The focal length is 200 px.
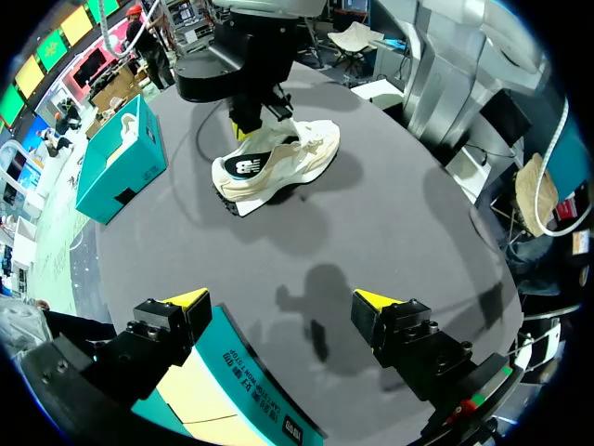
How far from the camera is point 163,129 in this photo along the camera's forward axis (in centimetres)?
53.3

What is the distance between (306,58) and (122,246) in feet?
8.895

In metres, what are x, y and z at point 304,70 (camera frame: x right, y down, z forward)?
(0.054, -0.570, 0.574)

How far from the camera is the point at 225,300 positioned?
0.332 m

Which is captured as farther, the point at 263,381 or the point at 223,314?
the point at 223,314

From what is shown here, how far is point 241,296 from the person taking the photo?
0.332 meters

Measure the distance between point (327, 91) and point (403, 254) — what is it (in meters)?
0.514

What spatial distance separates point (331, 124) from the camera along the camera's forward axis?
1.240 ft

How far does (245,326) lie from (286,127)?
14.77 inches

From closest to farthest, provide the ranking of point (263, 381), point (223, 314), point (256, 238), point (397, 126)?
point (263, 381) → point (223, 314) → point (256, 238) → point (397, 126)

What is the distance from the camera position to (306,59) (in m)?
1.851

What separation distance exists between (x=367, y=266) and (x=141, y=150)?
57.2 cm

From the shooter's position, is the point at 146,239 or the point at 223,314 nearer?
the point at 223,314

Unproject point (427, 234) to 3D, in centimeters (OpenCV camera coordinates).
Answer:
(28.5, 2.5, 33.7)

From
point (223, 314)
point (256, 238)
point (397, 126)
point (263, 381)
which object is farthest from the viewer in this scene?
point (397, 126)

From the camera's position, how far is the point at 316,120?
0.464 meters

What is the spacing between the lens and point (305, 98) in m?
0.502

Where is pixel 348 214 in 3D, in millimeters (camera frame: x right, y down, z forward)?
(112, -16, 369)

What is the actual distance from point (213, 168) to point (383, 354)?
32.3cm

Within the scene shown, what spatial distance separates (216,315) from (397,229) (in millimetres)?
372

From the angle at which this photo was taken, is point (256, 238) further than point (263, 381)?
Yes

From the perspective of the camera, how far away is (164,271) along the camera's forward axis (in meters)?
0.359

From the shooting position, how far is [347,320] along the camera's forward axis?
11.90 inches
